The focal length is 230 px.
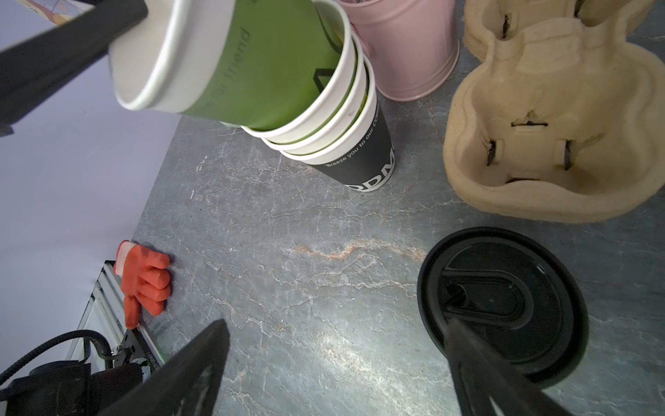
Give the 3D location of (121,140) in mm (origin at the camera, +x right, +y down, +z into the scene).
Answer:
(-468, -122, 507)

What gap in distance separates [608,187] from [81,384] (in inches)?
20.92

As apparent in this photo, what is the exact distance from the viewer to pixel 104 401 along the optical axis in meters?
0.298

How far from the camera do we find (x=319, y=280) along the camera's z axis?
26.3 centimetres

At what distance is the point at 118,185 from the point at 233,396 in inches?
19.59

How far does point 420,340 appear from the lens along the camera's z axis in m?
0.203

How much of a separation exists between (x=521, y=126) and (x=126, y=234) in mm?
753

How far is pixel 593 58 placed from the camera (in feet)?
0.477

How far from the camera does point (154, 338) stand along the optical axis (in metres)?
0.395

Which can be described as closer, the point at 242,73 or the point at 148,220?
the point at 242,73

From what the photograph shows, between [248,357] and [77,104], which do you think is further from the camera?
[77,104]

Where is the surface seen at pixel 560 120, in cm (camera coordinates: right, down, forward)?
(16.7, -5.5, 17.4)

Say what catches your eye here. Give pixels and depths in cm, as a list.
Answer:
- green cup [258,61]: 9.5 cm
- black lid [504,299]: 14.0 cm

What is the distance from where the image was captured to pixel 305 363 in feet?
0.821

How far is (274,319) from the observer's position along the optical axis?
28.2cm

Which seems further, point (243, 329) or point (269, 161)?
point (269, 161)

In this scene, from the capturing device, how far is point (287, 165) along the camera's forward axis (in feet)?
1.075

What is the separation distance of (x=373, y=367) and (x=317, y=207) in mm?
164
